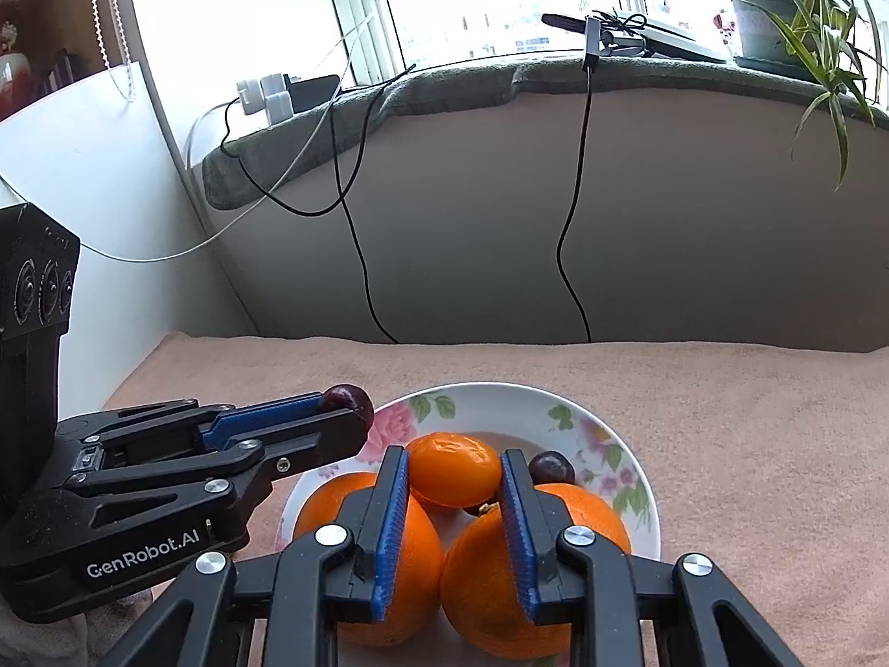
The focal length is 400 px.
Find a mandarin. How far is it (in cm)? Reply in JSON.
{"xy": [455, 472], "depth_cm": 10.9}
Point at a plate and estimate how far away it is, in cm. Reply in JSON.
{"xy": [635, 488], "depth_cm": 15.6}
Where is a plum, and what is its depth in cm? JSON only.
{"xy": [350, 404], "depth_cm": 15.4}
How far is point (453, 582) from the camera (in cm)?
11.7
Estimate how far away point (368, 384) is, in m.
0.293
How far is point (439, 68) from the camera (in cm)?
30.6
